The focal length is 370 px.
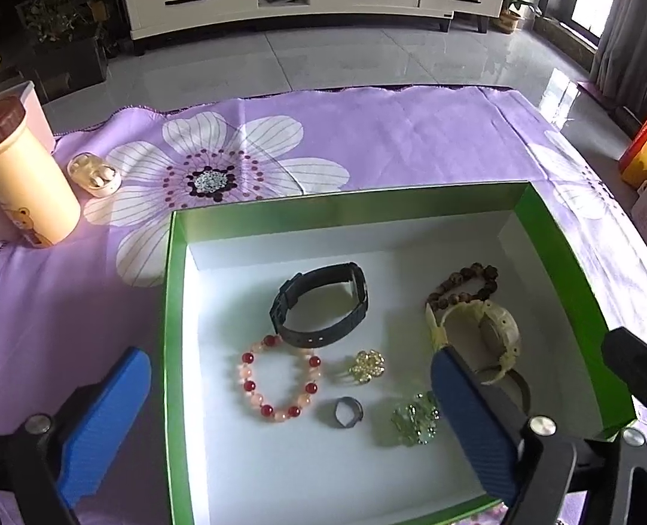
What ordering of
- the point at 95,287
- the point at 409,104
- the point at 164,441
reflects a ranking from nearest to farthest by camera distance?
the point at 164,441 < the point at 95,287 < the point at 409,104

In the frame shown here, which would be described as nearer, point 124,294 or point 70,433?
point 70,433

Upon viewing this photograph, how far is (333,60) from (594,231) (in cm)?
138.3

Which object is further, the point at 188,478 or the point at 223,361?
the point at 223,361

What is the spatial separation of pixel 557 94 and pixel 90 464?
2.216 m

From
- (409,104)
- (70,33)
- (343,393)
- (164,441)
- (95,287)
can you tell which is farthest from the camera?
(70,33)

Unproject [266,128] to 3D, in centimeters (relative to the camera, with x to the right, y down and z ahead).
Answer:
(-6.3, -15.2, 39.5)

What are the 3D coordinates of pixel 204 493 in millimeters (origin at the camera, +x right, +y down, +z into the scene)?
(-71, 148, 190)

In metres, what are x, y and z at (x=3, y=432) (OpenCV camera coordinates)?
(-0.248, 0.142, 0.184)

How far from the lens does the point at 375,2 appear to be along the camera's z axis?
1511 mm

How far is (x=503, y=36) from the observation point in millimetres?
1901

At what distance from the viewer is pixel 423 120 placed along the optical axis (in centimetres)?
42.7

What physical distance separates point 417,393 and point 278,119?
1.079 ft

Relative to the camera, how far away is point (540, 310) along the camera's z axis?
27.1 cm

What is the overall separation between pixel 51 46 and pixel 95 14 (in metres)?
0.265

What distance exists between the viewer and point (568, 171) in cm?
40.2

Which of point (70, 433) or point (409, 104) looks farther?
point (409, 104)

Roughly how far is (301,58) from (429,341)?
1483mm

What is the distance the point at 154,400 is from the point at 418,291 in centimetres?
21.6

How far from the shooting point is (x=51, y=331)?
0.788ft

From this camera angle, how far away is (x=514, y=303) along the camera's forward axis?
0.286 m

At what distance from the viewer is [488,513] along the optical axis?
194 millimetres

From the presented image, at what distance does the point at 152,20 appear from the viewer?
1.263 m
